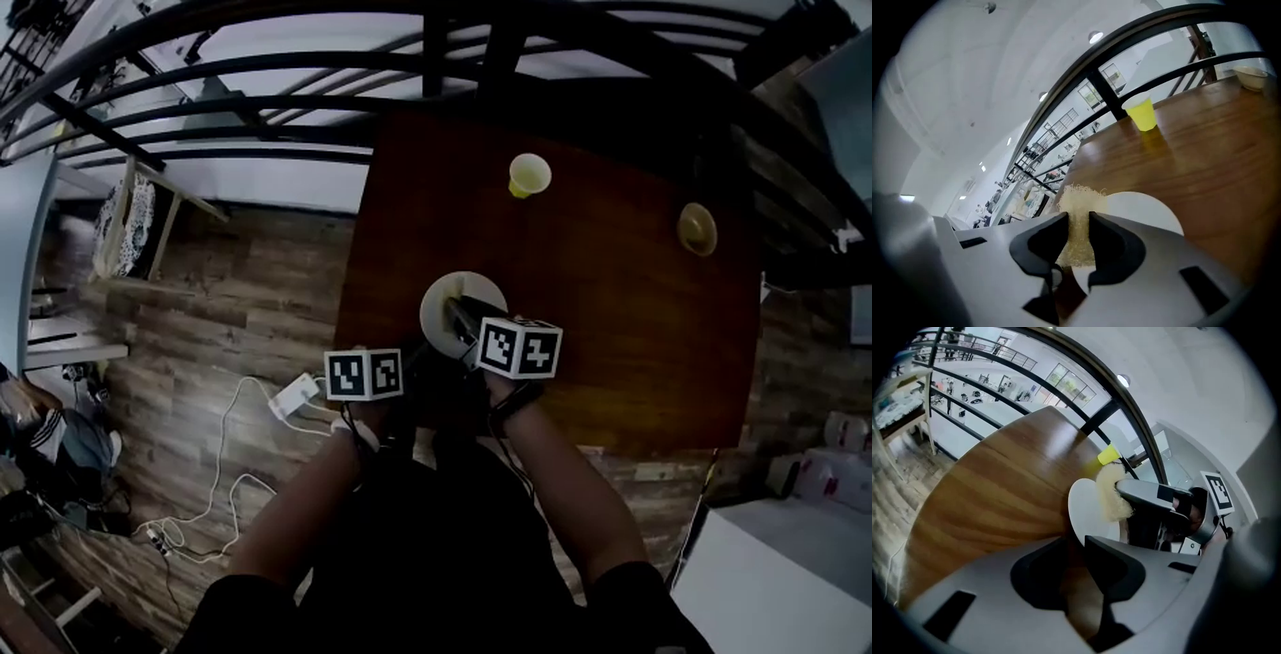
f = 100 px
Check which of the pale yellow scrub sponge at 1078,221 and the cup at 1142,114 is farther from the camera.

the cup

What's the straight distance from the cup at 1142,114 over to the pale yellow scrub sponge at 1078,221?

about 23.5 cm

What's the distance to the surface at 1105,146 from the camera position?

about 28.6 cm

What's the depth to the surface at 1072,220?

about 10.2 cm

Distance from the surface at 1159,122 to the surface at 1134,183?

about 17.8 cm

Depth reading at the surface at 1159,122?

about 18.5 cm

Which of the surface at 1042,116 or the surface at 1158,208 is the shorter distance from the camera?

the surface at 1158,208

